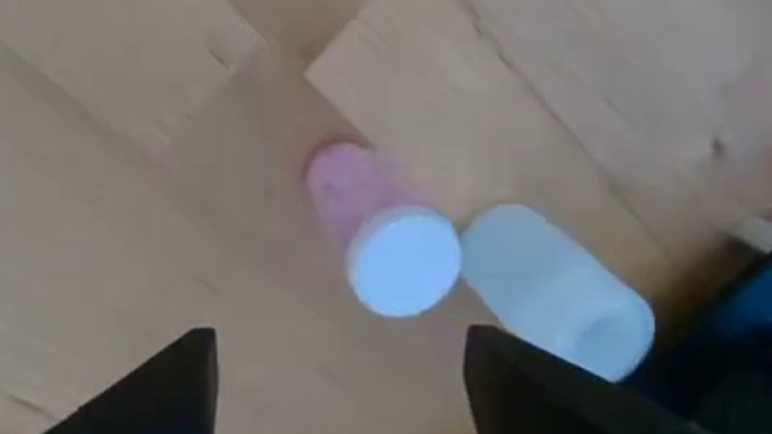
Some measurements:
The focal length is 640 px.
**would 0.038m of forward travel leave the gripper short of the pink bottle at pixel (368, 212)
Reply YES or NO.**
YES

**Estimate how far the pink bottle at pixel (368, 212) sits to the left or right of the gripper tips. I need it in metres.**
0.007m right

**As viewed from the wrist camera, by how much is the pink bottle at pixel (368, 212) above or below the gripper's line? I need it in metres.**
0.010m up

